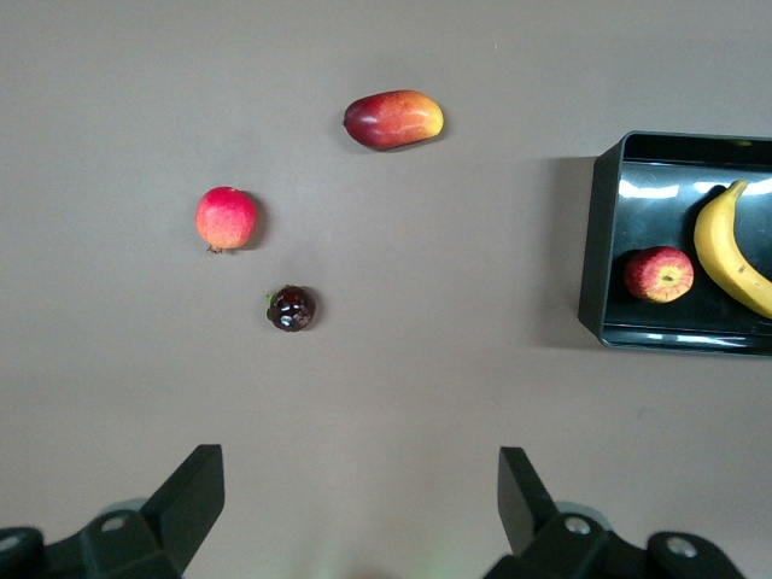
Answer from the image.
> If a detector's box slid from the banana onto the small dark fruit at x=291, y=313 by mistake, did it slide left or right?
left
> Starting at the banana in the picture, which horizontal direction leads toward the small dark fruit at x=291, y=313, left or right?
left
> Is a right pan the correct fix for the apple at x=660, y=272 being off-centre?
yes
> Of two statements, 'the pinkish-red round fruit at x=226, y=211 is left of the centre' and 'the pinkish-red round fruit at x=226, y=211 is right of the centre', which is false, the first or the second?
the second
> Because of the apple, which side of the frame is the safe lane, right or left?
left
